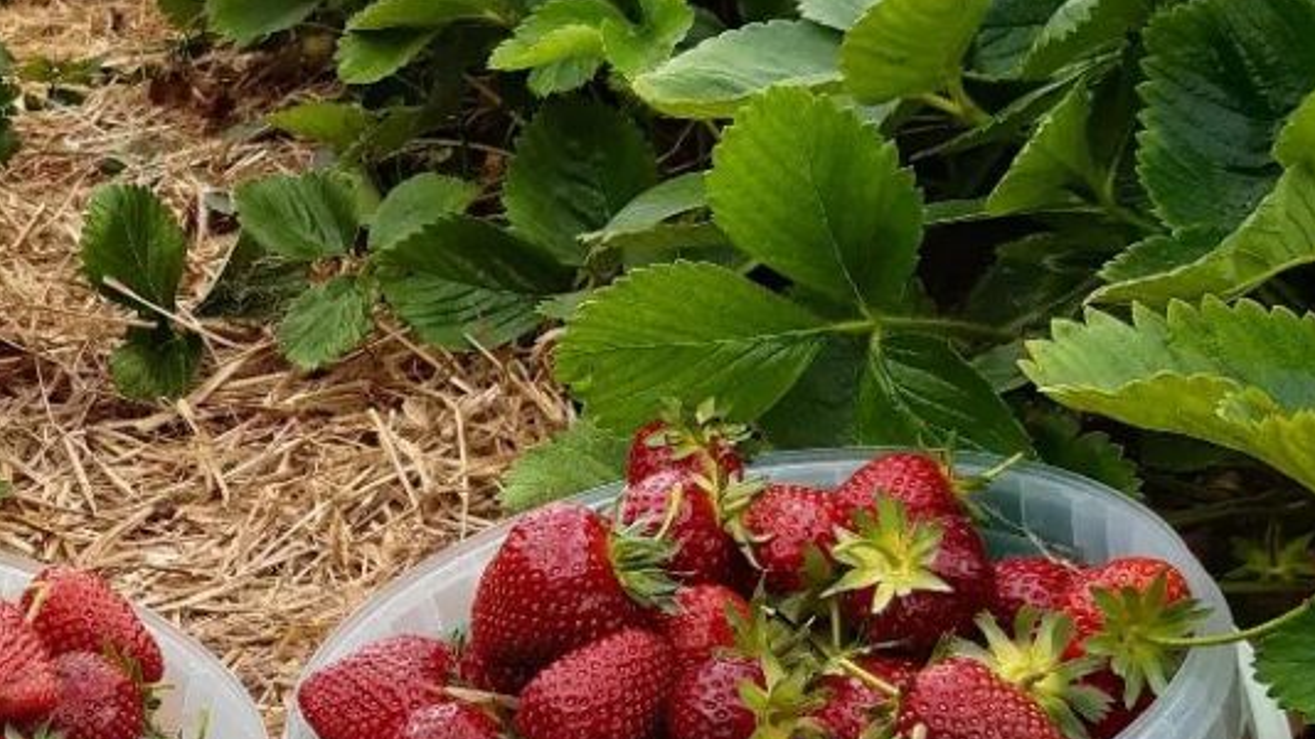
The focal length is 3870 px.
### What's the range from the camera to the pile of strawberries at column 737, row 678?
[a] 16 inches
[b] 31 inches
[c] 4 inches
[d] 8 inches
b

